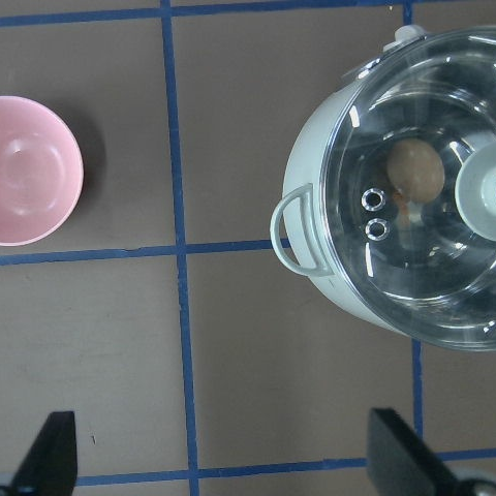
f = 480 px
**Question:** The tan egg at (416, 171) should sit in the middle of the final image. Adding canvas is not allowed, only trimming: which side, right or left?
**Answer:** left

**Question:** Is a small cleared corner of the counter enough for the tan egg at (416, 171) if it's enough for the pink bowl at (7, 162)?
**Answer:** yes

**Question:** Which would more easily pass through a narrow gap, the tan egg at (416, 171) or the pink bowl at (7, 162)?
**Answer:** the tan egg

